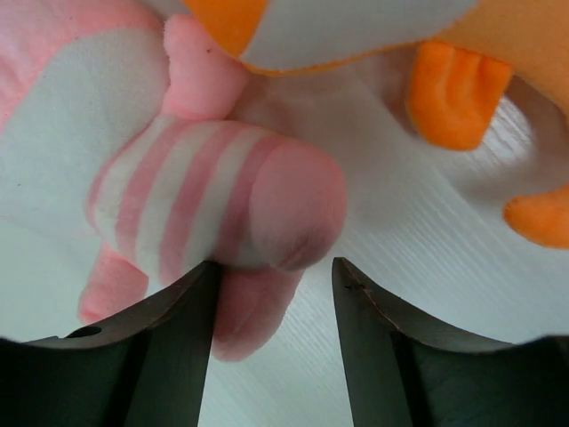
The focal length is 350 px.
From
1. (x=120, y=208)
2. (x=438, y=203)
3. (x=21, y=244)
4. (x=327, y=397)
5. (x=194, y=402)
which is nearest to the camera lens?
(x=194, y=402)

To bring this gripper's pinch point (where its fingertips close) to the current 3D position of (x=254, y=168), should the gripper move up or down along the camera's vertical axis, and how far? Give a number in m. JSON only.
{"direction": "up", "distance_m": 0.036}

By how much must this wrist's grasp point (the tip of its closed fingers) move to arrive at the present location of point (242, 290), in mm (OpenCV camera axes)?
(-11, 6, -25)

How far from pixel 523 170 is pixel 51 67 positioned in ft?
0.609

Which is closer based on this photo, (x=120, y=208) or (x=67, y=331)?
(x=120, y=208)

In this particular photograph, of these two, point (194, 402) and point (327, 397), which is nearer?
point (194, 402)

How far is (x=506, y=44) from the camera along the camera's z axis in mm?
96

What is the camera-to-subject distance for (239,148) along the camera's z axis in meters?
0.119

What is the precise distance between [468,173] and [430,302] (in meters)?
0.062

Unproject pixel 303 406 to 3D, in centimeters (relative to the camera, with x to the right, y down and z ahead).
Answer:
(1.1, 11.3, 20.5)

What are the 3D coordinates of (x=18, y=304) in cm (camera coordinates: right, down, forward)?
(-21.7, 7.2, 28.0)

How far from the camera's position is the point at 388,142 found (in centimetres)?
15.1

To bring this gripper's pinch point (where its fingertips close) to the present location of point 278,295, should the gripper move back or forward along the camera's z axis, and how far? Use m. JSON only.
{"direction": "back", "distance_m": 0.024}

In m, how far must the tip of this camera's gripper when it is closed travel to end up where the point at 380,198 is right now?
0.056

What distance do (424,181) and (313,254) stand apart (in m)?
0.069

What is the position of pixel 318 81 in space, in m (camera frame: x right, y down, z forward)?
(0.015, -0.060, 0.153)

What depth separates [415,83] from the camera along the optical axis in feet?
0.385

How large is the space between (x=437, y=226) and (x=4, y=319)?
34.6 centimetres

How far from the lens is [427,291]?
0.162m

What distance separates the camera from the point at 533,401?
3.8 centimetres

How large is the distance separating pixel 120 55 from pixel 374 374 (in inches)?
5.32

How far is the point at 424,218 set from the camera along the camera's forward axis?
154 mm

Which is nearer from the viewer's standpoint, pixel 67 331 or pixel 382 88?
pixel 382 88

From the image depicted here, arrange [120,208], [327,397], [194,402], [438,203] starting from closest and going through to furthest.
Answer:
1. [194,402]
2. [120,208]
3. [438,203]
4. [327,397]

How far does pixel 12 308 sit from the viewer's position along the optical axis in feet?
0.934

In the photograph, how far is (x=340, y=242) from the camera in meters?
0.169

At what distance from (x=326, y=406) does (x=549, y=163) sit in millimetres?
165
